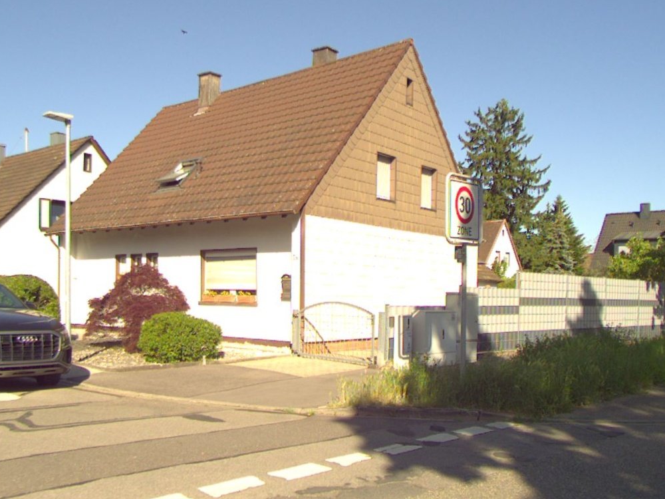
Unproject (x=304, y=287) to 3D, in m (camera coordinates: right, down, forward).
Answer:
(-0.63, 0.81, 14.46)

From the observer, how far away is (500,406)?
8885 millimetres

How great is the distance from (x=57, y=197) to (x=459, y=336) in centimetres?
1875

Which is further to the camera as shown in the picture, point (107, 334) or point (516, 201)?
point (516, 201)

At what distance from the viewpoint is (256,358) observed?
13.4m

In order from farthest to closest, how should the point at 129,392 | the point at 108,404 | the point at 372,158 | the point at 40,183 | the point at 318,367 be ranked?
the point at 40,183, the point at 372,158, the point at 318,367, the point at 129,392, the point at 108,404

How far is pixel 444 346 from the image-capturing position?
1355 centimetres

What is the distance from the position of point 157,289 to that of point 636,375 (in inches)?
411

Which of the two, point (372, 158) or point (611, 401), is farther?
point (372, 158)

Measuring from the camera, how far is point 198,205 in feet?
53.9

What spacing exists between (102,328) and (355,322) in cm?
596

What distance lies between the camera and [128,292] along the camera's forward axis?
1471 centimetres

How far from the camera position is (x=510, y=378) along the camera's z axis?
9.36 meters

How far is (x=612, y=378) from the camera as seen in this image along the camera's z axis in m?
10.9

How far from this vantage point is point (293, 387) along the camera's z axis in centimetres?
1014

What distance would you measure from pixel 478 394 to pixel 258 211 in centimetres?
724

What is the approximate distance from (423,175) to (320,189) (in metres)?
4.96

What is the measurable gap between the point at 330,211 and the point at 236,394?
21.4ft

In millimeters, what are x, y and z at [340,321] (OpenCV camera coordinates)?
(168, 1625, 15491)

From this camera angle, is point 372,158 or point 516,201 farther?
point 516,201

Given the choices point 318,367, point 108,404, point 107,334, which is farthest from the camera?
point 107,334

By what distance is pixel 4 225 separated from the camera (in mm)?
24210

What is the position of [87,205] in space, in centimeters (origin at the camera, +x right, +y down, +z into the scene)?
(-774, -134, 2026)
